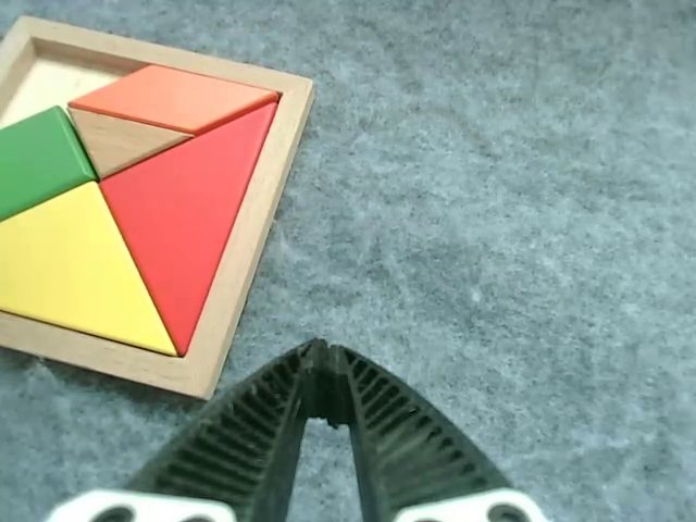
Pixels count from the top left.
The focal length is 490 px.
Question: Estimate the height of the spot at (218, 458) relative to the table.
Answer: 0.062 meters.

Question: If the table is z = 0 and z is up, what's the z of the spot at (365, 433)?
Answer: 0.058 meters.

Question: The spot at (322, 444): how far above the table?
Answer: 0.000 meters.

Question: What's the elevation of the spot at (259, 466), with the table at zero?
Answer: 0.063 meters.

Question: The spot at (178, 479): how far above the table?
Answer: 0.067 meters.

